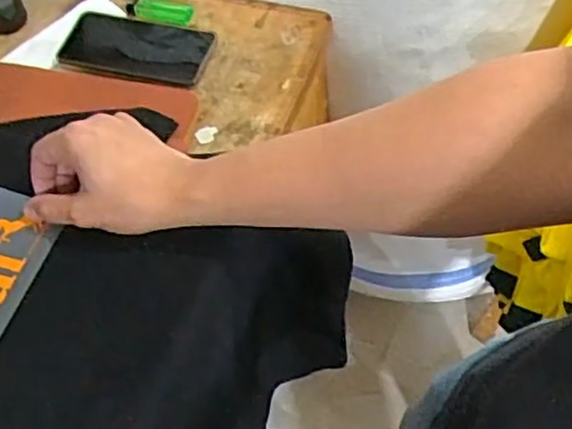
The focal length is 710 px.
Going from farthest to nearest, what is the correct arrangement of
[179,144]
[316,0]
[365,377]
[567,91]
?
[365,377] → [316,0] → [179,144] → [567,91]

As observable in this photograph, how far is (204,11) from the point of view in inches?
30.96

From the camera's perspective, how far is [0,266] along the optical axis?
47.6cm

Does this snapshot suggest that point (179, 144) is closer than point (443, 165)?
No

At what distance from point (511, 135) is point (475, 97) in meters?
0.02

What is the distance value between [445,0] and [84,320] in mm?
495

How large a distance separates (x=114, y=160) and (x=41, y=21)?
0.43 meters

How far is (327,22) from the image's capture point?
0.76m

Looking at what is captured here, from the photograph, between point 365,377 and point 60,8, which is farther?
point 365,377

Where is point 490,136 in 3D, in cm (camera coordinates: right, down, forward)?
(9.5, -3.6, 33.0)

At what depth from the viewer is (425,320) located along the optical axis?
1.36 meters

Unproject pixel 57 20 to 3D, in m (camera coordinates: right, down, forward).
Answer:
(-0.255, -0.217, 0.787)

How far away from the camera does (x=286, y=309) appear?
0.64 m

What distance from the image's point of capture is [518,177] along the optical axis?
0.33 m

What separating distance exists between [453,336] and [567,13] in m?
0.75

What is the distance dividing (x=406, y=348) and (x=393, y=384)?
0.250 ft

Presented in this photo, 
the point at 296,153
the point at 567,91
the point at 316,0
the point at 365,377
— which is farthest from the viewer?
the point at 365,377

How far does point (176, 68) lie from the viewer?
2.419 ft

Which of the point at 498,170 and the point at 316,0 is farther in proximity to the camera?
the point at 316,0

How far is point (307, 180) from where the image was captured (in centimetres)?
39.2

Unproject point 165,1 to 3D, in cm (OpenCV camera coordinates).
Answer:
(-13.6, -24.0, 79.8)

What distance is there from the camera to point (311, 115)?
786 mm

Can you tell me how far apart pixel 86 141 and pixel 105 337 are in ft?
0.45
